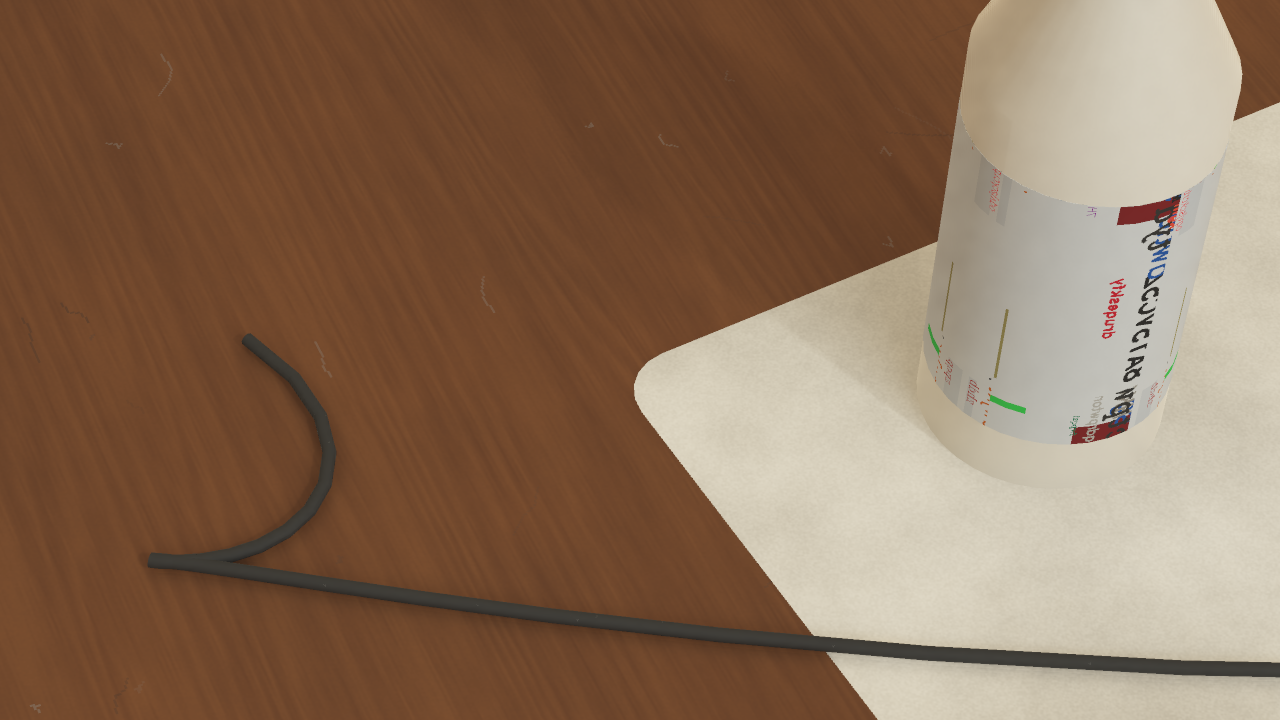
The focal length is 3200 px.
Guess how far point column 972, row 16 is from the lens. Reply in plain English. From the viewpoint of this photo, point column 972, row 16 is 815 mm away.
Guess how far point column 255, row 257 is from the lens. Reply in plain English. From the viewpoint of this photo, point column 255, row 257 is 748 mm away.
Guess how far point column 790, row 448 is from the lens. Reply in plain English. From the viewpoint of this photo, point column 790, row 448 is 714 mm away.
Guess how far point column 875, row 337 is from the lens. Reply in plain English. From the viewpoint of this photo, point column 875, row 337 is 738 mm away.
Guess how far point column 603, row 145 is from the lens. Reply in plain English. From the viewpoint of this photo, point column 603, row 145 is 778 mm away.
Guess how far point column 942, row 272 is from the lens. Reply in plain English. From the viewpoint of this photo, point column 942, row 272 is 690 mm away.
